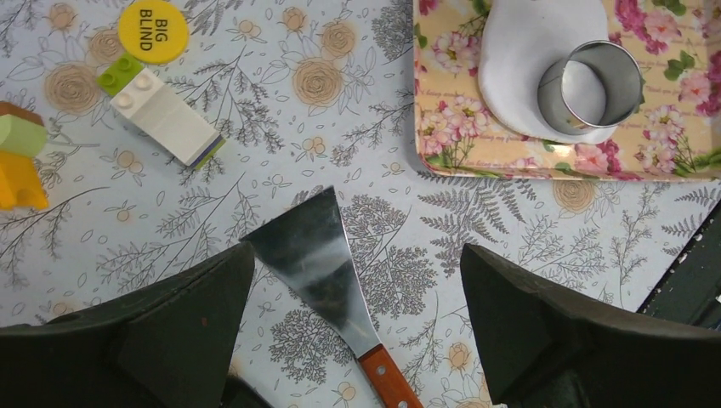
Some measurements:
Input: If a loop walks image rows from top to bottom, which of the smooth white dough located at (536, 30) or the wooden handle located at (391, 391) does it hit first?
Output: The smooth white dough
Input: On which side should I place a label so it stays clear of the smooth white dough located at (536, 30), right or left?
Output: Left
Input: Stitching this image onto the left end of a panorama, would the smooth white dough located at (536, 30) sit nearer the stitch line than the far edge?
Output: Yes
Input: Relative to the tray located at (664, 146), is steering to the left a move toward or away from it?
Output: Away from
